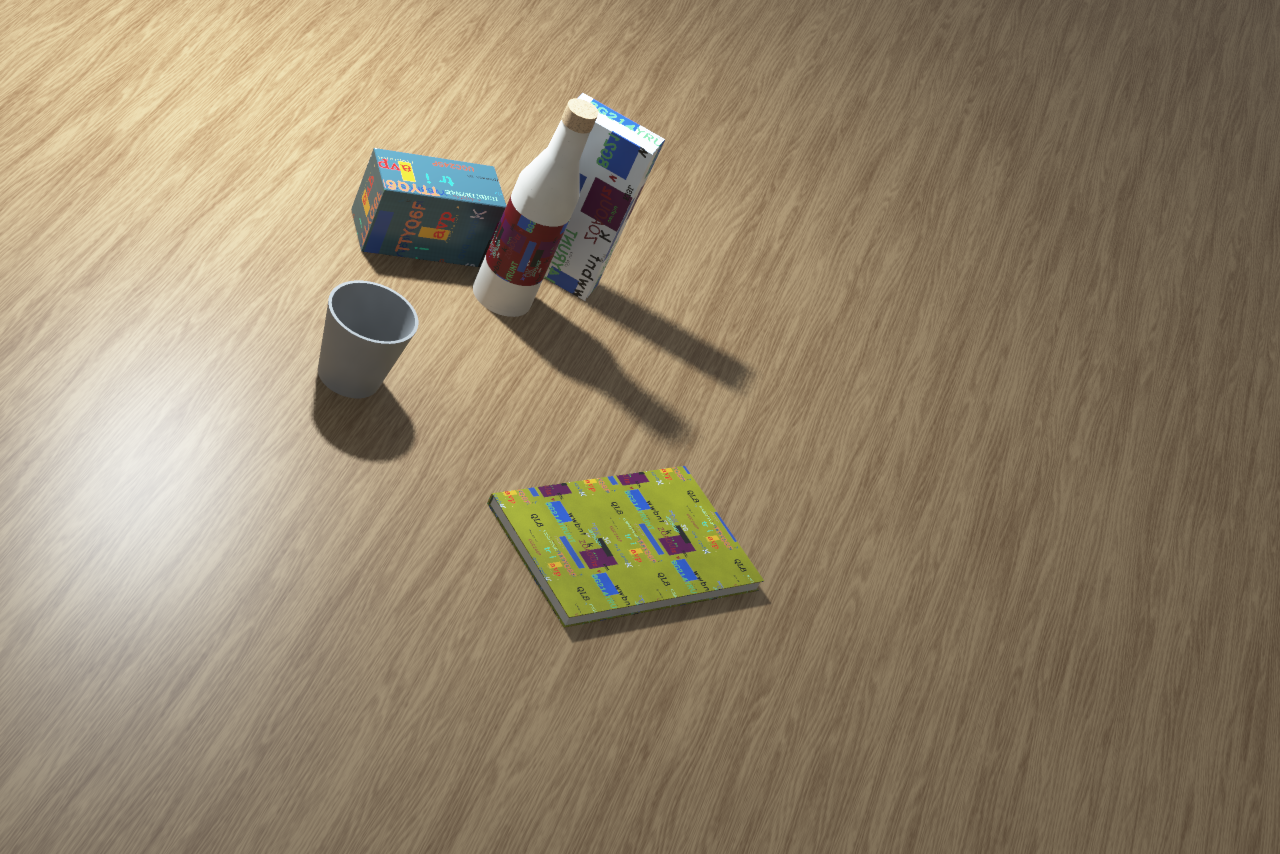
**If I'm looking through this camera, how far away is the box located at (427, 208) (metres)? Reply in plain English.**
The distance between the lens and the box located at (427, 208) is 2.15 m.

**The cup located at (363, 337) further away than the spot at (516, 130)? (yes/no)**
no

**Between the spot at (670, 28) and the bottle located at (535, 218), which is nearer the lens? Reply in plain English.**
Measured from the camera, the closer of the bottle located at (535, 218) and the spot at (670, 28) is the bottle located at (535, 218).

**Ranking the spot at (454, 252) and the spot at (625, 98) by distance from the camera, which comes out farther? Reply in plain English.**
Of the spot at (454, 252) and the spot at (625, 98), the one sitting further away is the spot at (625, 98).

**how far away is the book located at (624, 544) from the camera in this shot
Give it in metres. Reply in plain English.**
The range from the camera to the book located at (624, 544) is 1.98 m.

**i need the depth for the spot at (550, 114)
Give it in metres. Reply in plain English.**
In this image, the depth of the spot at (550, 114) is roughly 2.47 m.

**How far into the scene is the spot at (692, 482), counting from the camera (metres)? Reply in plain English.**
The distance from the camera to the spot at (692, 482) is 2.07 m.

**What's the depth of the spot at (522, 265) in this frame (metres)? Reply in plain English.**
The spot at (522, 265) has a depth from the camera of 2.13 m.

